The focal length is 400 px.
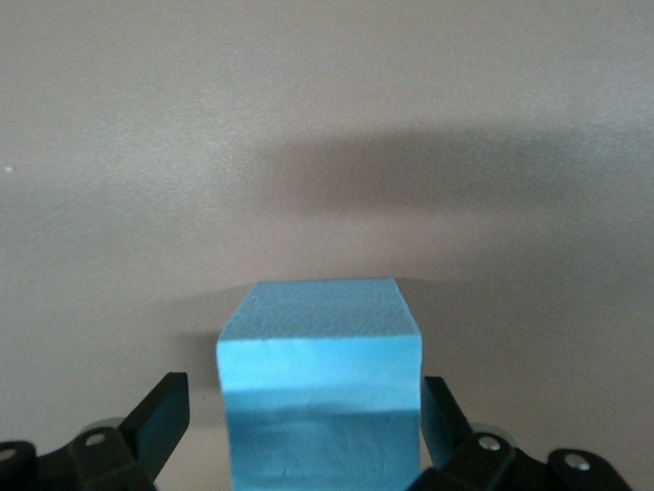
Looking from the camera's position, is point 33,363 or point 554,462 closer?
point 554,462

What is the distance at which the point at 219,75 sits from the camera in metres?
0.151

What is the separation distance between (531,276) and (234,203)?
0.125 metres

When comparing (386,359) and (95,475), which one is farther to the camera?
(386,359)

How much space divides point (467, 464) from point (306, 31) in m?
0.149

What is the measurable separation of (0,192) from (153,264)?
0.220ft

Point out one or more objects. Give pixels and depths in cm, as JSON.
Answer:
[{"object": "blue block", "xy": [319, 394], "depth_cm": 11.0}]

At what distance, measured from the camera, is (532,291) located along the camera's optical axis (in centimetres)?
16.3

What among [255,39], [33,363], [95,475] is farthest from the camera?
[33,363]

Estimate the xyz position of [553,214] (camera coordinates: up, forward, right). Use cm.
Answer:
(1.3, 15.7, 9.1)

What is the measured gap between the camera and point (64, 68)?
0.498ft

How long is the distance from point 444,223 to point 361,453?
0.298ft

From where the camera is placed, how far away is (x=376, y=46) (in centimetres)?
14.8

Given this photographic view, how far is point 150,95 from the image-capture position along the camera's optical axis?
15.3cm

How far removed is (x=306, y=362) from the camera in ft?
0.356

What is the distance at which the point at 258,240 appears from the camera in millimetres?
162

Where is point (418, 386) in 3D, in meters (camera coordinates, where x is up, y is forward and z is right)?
(-0.039, 0.110, 0.025)

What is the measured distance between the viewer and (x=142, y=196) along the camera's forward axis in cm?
16.0
